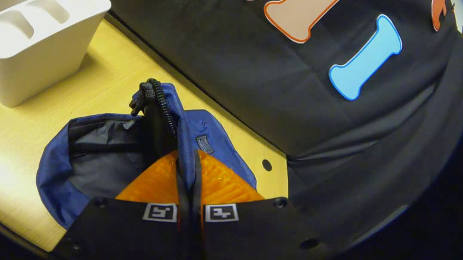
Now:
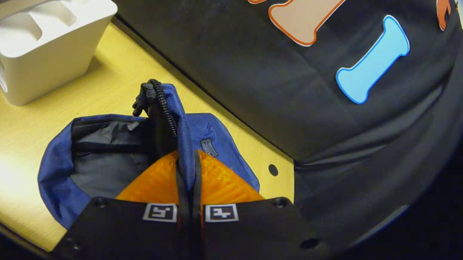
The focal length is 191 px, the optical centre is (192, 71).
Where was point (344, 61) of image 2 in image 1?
[337, 58]
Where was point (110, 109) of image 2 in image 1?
[104, 108]
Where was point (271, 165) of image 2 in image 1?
[265, 160]
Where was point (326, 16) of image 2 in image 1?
[321, 14]
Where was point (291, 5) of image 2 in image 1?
[286, 2]
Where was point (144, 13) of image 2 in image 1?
[137, 8]
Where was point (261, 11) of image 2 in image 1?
[257, 8]
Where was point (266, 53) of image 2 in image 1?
[260, 49]
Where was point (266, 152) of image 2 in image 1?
[260, 147]
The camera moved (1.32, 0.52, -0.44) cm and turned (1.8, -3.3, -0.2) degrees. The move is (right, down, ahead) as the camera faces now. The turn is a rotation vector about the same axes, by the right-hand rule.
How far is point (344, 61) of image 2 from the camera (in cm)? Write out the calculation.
Match in image 1: (337, 58)
Lens distortion: too large to triangulate
Estimated depth: about 38.4 cm
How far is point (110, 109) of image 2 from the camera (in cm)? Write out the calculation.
Match in image 1: (104, 108)
Lens distortion: too large to triangulate
Estimated depth: about 38.3 cm
